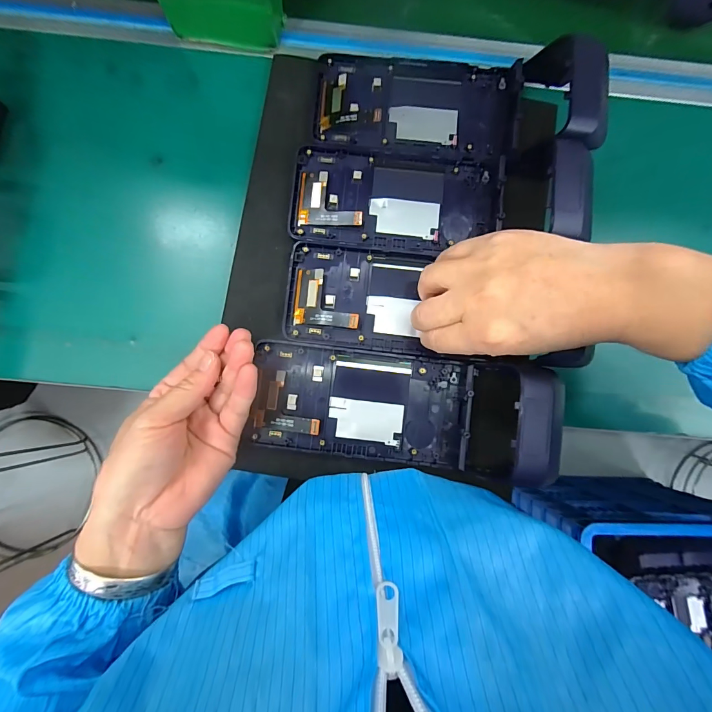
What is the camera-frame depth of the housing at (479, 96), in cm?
28.1
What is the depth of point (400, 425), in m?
0.236
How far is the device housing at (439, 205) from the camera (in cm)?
27.2
